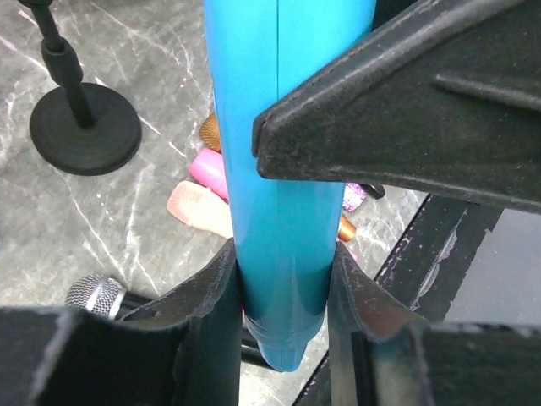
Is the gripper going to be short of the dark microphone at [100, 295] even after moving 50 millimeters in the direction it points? Yes
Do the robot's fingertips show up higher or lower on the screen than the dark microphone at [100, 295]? Higher
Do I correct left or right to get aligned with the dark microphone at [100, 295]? Left
